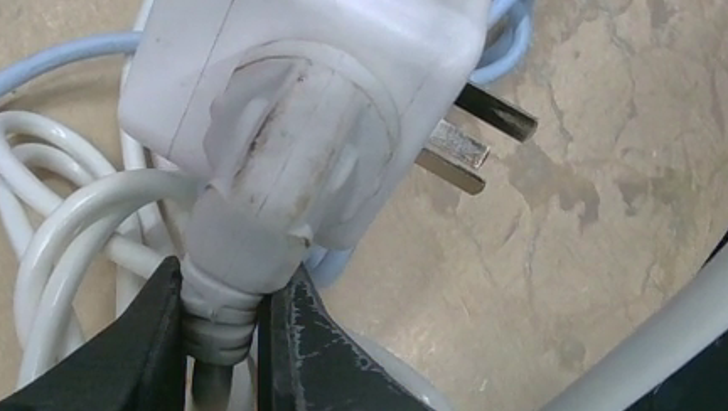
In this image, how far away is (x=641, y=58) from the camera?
0.362 meters

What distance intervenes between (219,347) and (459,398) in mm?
170

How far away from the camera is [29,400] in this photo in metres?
0.078

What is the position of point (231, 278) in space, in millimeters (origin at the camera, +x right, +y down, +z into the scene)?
(-22, 12, 119)

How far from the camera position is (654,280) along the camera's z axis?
0.333m

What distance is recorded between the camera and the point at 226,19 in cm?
11.0

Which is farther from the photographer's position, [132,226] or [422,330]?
[422,330]

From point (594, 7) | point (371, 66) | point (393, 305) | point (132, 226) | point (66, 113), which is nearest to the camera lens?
point (371, 66)

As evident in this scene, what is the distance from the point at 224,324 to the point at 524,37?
0.741 ft

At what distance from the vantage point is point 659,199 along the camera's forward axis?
0.345 m

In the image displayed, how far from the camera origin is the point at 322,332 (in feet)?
0.360

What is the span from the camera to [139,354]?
94mm

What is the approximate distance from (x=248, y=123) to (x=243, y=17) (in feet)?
0.054

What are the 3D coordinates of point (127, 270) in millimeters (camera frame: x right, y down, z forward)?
(-69, 19, 207)

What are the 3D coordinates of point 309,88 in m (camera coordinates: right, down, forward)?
(-0.009, -0.018, 0.109)

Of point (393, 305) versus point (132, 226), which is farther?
point (393, 305)

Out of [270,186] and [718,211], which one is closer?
[270,186]

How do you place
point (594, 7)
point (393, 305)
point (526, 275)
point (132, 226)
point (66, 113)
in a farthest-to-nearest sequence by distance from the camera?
point (594, 7)
point (526, 275)
point (393, 305)
point (66, 113)
point (132, 226)

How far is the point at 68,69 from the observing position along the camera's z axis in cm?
24.1

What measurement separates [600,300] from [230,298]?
9.05 inches

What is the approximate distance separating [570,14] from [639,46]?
4.1 centimetres

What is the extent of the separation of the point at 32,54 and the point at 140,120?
13.5 centimetres

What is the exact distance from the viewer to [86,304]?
22.5cm
